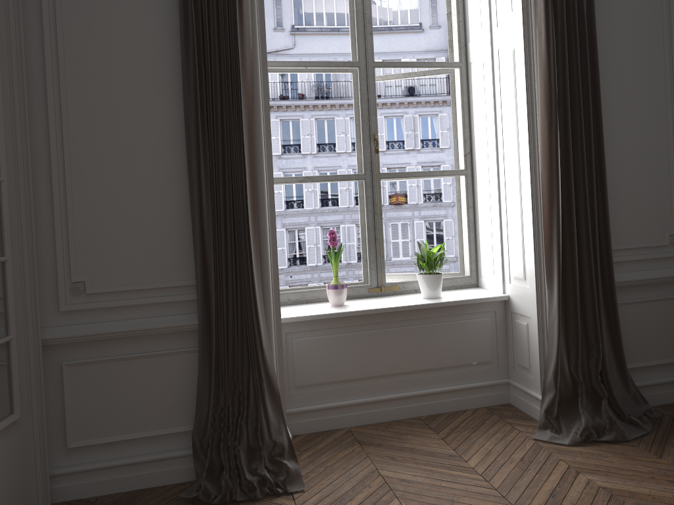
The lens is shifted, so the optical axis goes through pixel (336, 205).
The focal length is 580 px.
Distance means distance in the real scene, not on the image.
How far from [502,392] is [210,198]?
2218 millimetres

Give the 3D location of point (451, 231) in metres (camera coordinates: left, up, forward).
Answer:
(-1.35, -0.31, 6.84)

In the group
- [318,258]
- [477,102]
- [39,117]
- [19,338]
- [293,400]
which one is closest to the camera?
[19,338]

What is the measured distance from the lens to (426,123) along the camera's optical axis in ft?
22.4

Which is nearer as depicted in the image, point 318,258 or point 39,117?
point 39,117

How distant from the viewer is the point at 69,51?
2.76 m

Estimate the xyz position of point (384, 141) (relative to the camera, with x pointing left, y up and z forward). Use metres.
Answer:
(-0.55, 0.75, 6.80)

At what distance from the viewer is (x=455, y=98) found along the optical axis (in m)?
4.12

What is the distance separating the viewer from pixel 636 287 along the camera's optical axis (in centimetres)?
352

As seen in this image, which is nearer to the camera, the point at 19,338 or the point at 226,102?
the point at 19,338

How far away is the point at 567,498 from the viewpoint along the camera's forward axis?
2.52 meters

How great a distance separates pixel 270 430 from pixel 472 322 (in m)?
1.49

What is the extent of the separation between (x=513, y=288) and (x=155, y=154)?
2.25m

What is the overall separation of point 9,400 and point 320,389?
5.33ft

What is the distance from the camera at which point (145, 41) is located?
2.85 m

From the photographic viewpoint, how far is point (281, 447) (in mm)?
2804

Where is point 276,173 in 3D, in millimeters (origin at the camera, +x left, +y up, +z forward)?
(686, 354, 6553)

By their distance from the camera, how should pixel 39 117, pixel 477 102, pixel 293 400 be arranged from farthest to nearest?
pixel 477 102 → pixel 293 400 → pixel 39 117

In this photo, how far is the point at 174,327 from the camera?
111 inches

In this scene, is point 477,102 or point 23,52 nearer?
point 23,52

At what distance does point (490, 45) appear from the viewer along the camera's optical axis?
12.1ft

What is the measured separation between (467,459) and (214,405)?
129 cm

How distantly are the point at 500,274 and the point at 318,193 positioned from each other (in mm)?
3275
